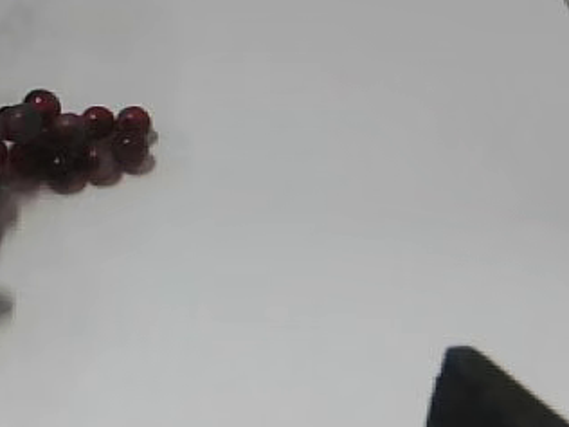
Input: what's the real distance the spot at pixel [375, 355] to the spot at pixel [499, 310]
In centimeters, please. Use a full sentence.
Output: The spot at pixel [375, 355] and the spot at pixel [499, 310] sit about 6.8 cm from each other.
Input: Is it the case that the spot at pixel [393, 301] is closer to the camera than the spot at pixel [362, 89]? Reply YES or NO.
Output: YES.
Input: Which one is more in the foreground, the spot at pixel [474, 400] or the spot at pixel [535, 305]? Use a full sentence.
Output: Comparing the spot at pixel [474, 400] with the spot at pixel [535, 305], the nearer to the camera is the spot at pixel [474, 400].
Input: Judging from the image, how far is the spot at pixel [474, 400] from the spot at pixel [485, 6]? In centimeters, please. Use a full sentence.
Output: In the real scene, the spot at pixel [474, 400] and the spot at pixel [485, 6] are separated by 51.0 cm, point to point.
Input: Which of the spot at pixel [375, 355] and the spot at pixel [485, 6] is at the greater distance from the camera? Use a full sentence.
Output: Between the spot at pixel [375, 355] and the spot at pixel [485, 6], the object deeper in the scene is the spot at pixel [485, 6].
